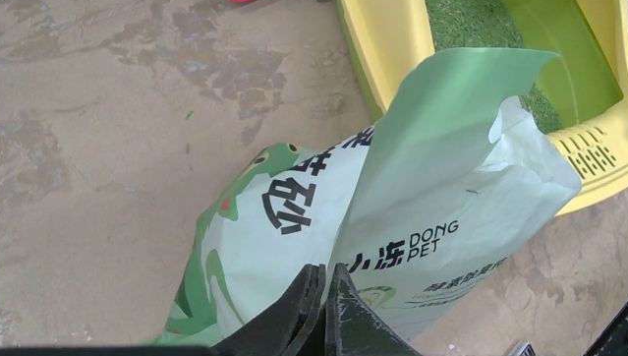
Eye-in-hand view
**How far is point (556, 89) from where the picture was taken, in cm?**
49.3 centimetres

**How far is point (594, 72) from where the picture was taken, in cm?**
44.9 centimetres

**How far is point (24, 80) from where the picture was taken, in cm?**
39.5 centimetres

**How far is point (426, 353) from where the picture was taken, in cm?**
36.7 centimetres

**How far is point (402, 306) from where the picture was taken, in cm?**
22.2 centimetres

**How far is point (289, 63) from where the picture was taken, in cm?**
45.7 centimetres

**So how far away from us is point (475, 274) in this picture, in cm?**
22.4 centimetres

